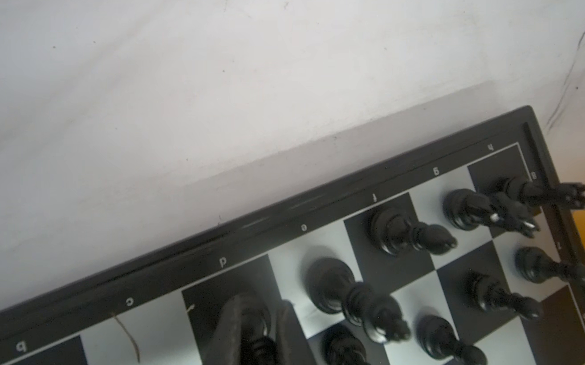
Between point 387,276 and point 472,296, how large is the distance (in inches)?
1.72

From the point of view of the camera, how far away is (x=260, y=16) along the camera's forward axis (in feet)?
0.484

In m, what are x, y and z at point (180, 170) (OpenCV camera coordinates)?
(-0.052, -0.005, 0.133)

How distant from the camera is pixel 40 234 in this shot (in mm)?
115

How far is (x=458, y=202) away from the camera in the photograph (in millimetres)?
147

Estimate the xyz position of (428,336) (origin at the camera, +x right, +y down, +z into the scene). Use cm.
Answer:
(5.6, 6.0, 14.1)

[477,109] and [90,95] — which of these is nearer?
[90,95]

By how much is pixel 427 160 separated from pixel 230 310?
110mm

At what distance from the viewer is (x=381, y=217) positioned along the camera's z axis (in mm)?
135

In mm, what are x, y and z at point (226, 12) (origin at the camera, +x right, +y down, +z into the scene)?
(-34, -81, 142)

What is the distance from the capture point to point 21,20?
0.112 metres

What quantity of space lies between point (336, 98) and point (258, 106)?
43 mm

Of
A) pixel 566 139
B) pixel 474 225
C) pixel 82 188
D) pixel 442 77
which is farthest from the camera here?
pixel 566 139

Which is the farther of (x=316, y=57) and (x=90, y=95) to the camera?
(x=316, y=57)

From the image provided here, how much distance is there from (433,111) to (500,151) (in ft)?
0.120

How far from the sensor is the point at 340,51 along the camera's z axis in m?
0.162

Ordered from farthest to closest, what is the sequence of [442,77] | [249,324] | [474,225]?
[442,77] > [474,225] > [249,324]

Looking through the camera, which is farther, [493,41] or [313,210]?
[493,41]

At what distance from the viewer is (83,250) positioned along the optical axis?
0.120 metres

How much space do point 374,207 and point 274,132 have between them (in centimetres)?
5.7

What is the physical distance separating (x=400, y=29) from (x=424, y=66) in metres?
0.025

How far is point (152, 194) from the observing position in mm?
129

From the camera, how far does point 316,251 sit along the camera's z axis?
131 mm
